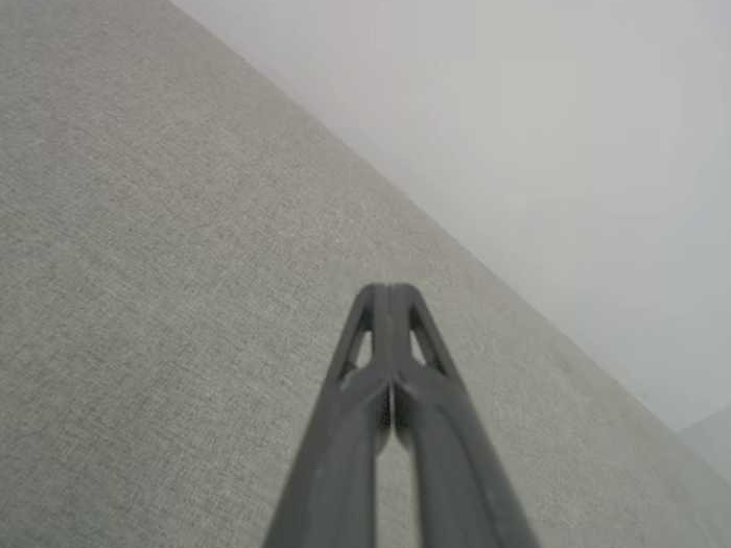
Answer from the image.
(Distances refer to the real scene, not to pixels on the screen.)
line length the point at (91, 346) to the point at (19, 431): 3.7 centimeters
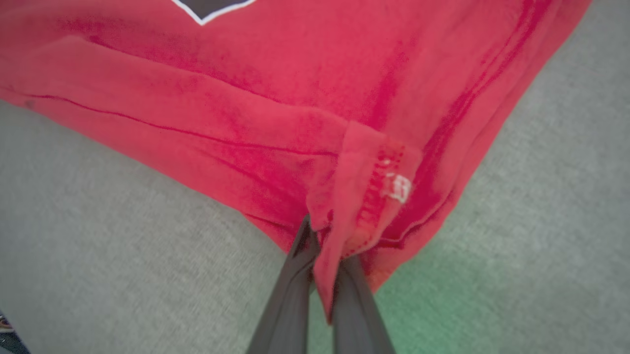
line length the point at (191, 283) to the point at (475, 213): 13.7 centimeters
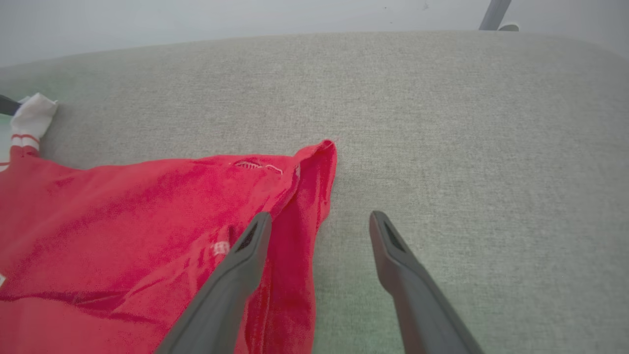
line length the red hem at (304, 206) to the point at (148, 262): 9.9 centimeters
